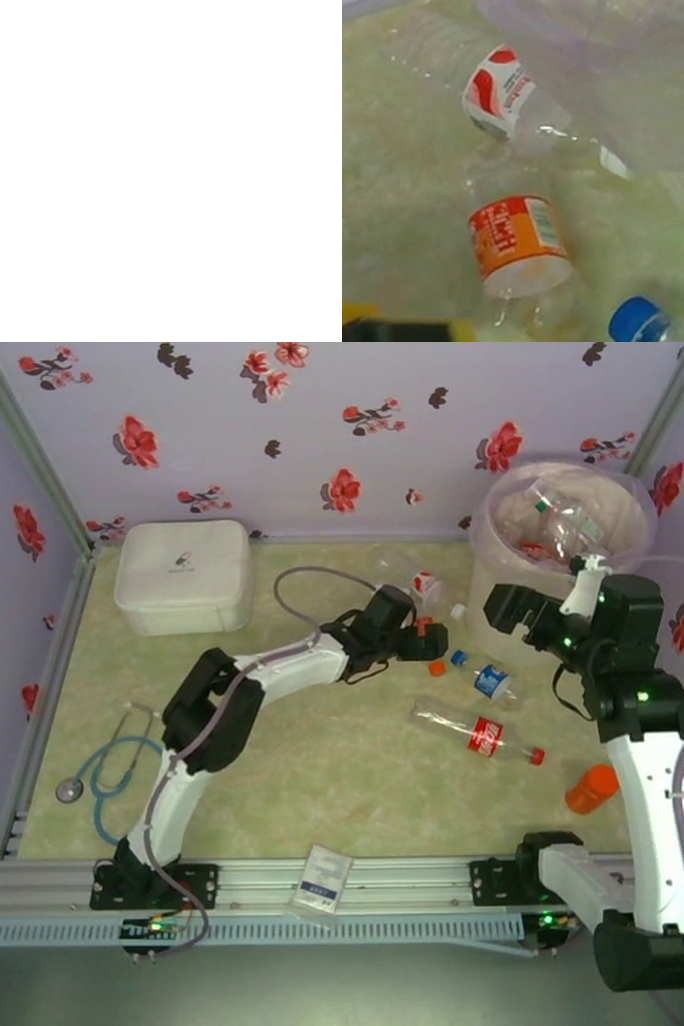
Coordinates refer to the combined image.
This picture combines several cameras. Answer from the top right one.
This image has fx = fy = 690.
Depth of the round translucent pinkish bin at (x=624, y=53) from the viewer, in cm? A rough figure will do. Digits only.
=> 18
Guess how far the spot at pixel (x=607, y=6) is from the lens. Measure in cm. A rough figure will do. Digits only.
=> 17
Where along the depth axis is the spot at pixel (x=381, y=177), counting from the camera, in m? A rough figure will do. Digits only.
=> 0.55
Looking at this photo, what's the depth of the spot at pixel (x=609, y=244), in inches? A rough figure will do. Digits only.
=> 18
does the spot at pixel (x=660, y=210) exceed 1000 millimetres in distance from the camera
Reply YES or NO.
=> NO
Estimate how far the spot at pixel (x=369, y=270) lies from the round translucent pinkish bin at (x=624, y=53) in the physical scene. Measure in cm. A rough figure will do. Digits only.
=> 38
